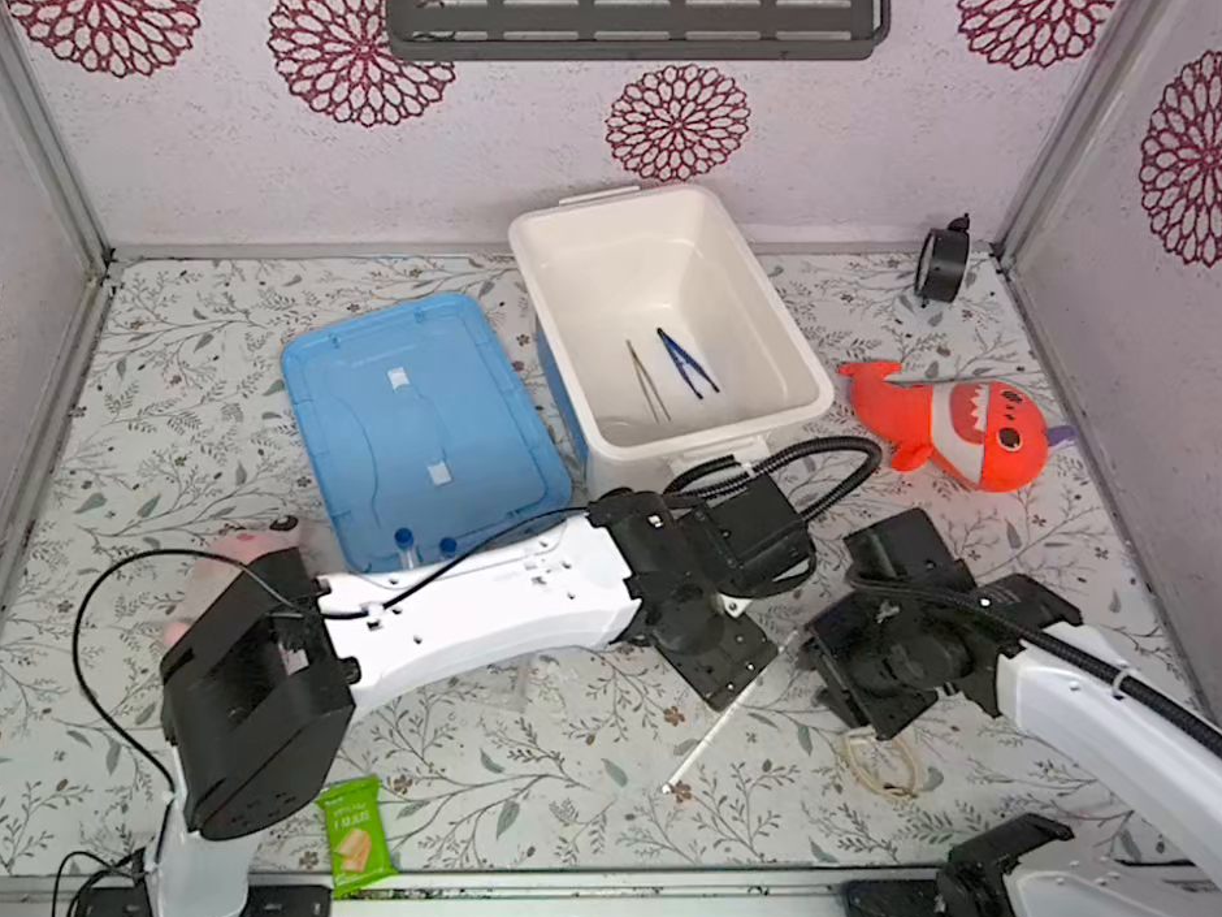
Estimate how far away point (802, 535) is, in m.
0.630
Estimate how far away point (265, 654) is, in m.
0.513
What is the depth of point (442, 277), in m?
1.217
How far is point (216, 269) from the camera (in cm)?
123.1
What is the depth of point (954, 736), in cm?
85.8
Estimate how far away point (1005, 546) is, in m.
0.980
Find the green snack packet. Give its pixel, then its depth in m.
(360, 847), 0.791 m
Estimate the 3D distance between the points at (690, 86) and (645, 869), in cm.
80.2
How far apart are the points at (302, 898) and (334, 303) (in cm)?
64.8
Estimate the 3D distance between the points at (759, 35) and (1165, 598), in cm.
71.0
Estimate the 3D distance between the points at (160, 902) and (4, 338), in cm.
68.0
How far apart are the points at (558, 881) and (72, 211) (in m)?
0.932
